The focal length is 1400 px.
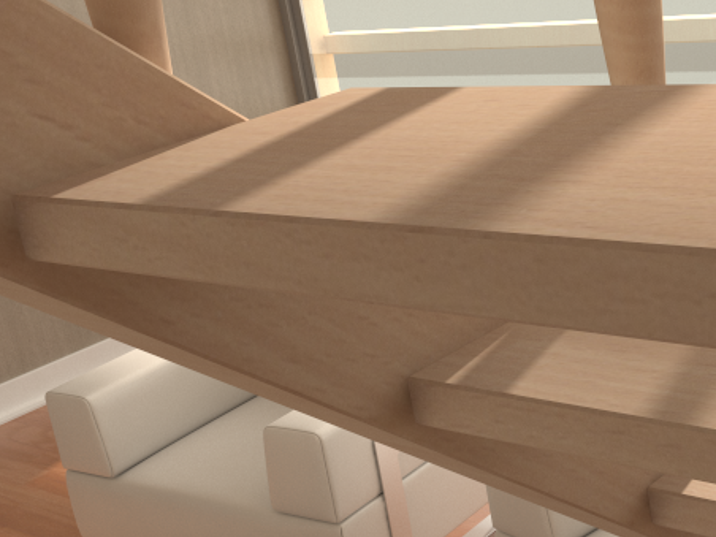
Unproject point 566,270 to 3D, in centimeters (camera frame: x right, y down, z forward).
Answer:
(6, 0, 41)

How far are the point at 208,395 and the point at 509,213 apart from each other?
3.13m

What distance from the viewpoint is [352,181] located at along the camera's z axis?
54 cm

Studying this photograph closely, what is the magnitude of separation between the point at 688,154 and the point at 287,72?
5383 millimetres

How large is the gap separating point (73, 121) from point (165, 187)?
9 centimetres

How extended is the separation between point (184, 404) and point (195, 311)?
2.81 m

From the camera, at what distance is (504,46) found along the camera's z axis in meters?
4.99

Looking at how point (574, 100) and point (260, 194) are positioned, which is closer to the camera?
point (260, 194)

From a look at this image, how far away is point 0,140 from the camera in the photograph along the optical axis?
0.63 meters

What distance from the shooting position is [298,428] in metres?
2.86

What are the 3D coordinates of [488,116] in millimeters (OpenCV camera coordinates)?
(57, -67, 615)

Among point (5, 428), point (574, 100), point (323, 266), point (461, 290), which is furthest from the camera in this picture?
point (5, 428)

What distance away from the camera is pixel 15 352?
16.6 feet

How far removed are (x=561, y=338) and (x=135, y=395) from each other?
265 cm

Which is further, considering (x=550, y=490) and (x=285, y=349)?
(x=550, y=490)

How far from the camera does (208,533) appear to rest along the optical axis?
3.15 metres

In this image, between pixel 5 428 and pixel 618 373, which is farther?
pixel 5 428

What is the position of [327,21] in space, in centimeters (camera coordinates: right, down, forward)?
(-12, -98, 560)

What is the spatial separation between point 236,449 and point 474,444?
2485mm

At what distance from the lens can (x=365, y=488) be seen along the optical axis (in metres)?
2.92

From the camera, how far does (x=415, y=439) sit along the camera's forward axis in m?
0.82

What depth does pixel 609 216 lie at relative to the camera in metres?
0.42

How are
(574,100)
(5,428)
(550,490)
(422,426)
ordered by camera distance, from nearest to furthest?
(574,100)
(422,426)
(550,490)
(5,428)
